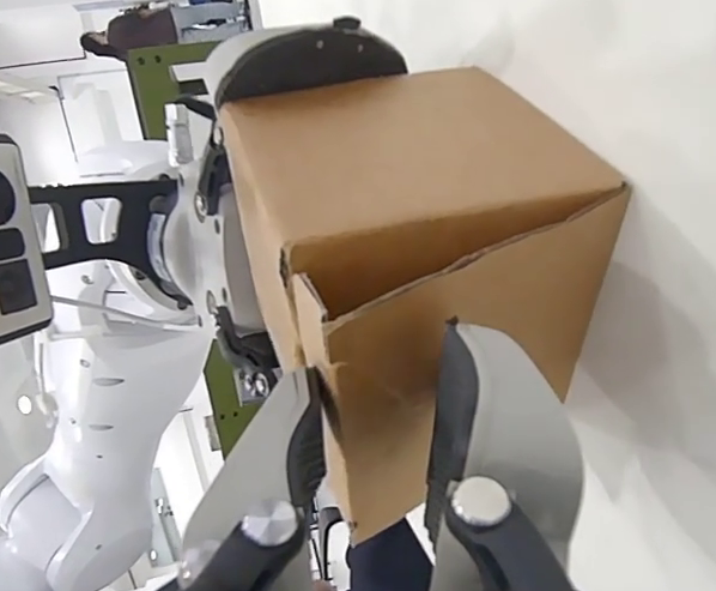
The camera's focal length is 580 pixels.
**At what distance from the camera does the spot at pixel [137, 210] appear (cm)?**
28.2 cm.

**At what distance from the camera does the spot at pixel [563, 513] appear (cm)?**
8.4 cm.

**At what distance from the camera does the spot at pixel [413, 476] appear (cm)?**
14.1 cm.

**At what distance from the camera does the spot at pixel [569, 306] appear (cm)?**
13.5 cm.

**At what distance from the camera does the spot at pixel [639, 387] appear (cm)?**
12.9 cm.

